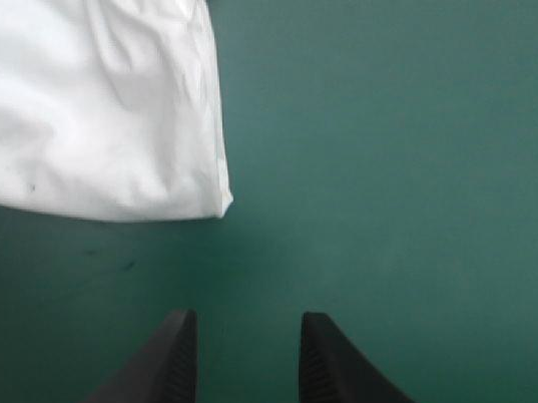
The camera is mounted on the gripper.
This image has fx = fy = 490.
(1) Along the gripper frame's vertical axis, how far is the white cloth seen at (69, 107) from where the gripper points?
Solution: up by 40 mm
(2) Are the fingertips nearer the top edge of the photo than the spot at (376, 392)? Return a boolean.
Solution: true
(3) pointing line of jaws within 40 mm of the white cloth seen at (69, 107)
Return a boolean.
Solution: false
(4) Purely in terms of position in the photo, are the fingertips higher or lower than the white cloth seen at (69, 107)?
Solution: lower
